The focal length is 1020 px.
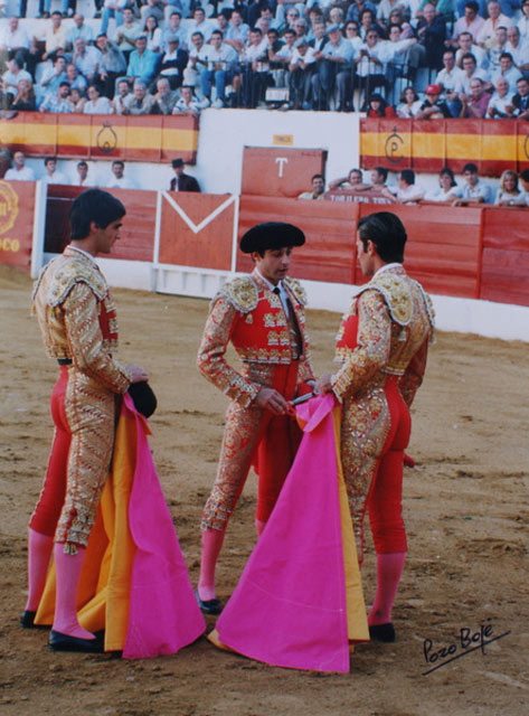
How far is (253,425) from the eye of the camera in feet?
9.87

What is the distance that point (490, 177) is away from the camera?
11047 mm

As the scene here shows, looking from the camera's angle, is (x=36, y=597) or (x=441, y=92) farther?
(x=441, y=92)

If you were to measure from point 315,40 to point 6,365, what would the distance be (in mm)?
7224

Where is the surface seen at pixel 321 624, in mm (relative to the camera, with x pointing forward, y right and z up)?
(2666, 149, -697)

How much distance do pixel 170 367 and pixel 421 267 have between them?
371 centimetres

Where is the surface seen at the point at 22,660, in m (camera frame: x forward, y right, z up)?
(2.58, -0.61, -0.77)

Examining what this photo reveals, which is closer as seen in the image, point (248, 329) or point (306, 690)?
point (306, 690)

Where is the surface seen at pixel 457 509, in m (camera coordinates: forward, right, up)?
(4.23, 0.80, -0.63)

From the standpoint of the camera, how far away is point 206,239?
38.6ft

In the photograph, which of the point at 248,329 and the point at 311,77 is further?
the point at 311,77

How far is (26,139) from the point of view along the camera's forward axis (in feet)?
49.6

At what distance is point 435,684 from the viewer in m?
2.54

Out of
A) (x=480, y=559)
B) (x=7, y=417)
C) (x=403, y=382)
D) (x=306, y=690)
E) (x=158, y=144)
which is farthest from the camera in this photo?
(x=158, y=144)

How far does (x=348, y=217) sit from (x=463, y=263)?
155 cm

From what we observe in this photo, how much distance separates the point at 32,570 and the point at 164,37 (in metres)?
12.3

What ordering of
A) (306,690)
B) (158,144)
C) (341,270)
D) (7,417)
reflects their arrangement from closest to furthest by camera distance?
1. (306,690)
2. (7,417)
3. (341,270)
4. (158,144)

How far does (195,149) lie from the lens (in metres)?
13.7

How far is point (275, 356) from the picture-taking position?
3.03 metres

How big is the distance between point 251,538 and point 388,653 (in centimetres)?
108

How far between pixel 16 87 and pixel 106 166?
227cm

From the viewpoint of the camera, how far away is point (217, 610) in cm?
304

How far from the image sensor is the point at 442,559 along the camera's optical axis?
11.8 ft
